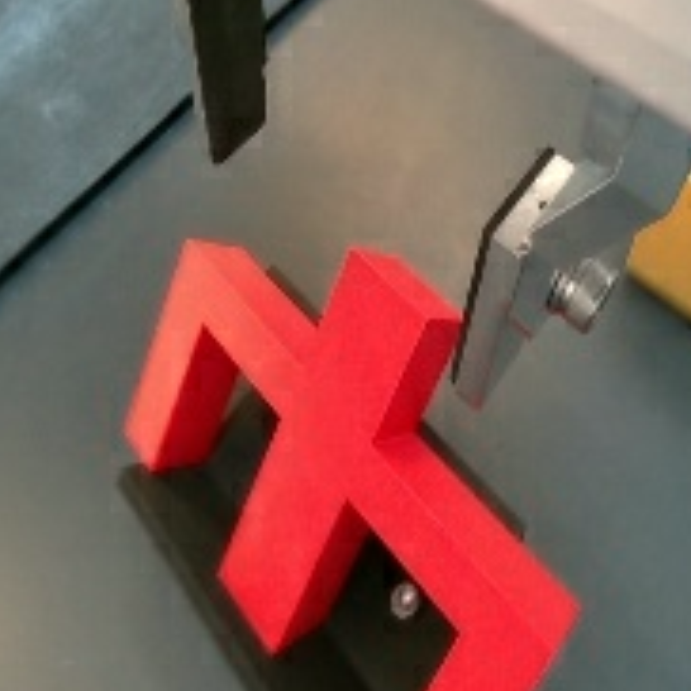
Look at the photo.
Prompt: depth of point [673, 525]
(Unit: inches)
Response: In this image, the depth of point [673, 525] is roughly 9.0 inches.

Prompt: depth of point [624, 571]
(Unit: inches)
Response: In this image, the depth of point [624, 571] is roughly 8.8 inches.

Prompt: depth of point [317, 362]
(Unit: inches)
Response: In this image, the depth of point [317, 362] is roughly 7.3 inches.

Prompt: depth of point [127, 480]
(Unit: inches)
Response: In this image, the depth of point [127, 480] is roughly 8.6 inches.

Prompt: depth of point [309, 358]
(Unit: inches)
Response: In this image, the depth of point [309, 358] is roughly 7.3 inches.

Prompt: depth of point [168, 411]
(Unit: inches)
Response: In this image, the depth of point [168, 411] is roughly 8.7 inches.

